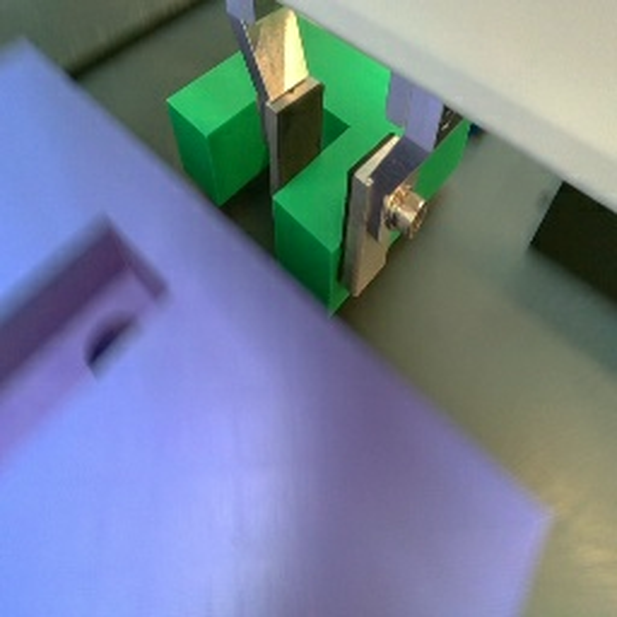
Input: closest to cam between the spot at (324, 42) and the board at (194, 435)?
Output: the board at (194, 435)
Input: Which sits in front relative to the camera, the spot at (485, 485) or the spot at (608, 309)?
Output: the spot at (485, 485)
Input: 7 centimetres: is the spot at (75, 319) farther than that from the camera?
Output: yes
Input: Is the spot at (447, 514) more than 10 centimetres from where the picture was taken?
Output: no
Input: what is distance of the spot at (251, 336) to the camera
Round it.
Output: 10 centimetres
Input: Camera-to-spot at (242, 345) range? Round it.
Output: 10 centimetres
